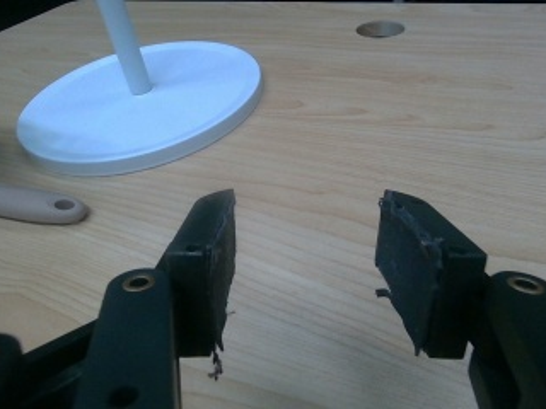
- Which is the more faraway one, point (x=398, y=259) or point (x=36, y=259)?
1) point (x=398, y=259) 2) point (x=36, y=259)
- 2) point (x=36, y=259)
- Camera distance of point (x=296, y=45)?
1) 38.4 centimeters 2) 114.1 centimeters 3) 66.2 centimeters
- 1) 38.4 centimeters
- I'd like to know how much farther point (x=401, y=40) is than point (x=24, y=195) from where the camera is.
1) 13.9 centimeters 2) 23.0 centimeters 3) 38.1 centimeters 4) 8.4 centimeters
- 1) 13.9 centimeters
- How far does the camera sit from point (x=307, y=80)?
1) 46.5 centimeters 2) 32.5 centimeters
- 2) 32.5 centimeters
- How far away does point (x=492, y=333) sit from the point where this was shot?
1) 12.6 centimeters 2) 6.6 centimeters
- 2) 6.6 centimeters
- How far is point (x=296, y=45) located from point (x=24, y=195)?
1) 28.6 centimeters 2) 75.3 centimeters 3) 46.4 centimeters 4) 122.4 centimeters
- 1) 28.6 centimeters
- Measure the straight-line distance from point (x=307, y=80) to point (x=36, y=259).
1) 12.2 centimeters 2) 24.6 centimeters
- 2) 24.6 centimeters
